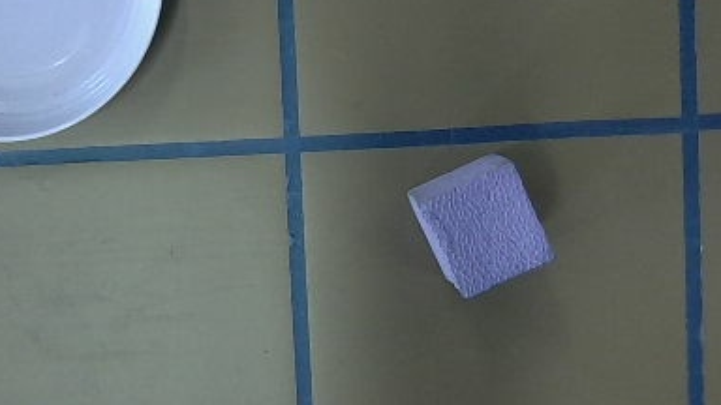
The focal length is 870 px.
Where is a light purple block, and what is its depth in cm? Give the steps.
Location: (477, 218)
Endpoints: (456, 171), (506, 280)
Apparent size = sqrt((506 - 456)**2 + (280 - 171)**2) = 120 px
Actual size ~ 6.5 cm
Distance from the camera = focal length * actual size / apparent size = 870 * 6.5 / 120 = 47.1 cm
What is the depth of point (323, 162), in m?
0.54
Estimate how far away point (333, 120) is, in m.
0.54
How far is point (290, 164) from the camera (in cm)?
53.9
